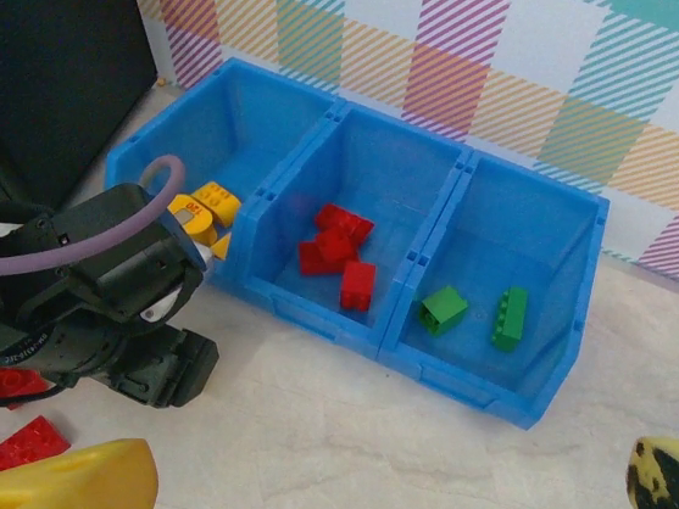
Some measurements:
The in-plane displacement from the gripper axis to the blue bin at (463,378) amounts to 7 centimeters right and 19 centimeters down.
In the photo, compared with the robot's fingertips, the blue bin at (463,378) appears higher.
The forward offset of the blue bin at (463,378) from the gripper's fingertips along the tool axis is 27 centimeters.
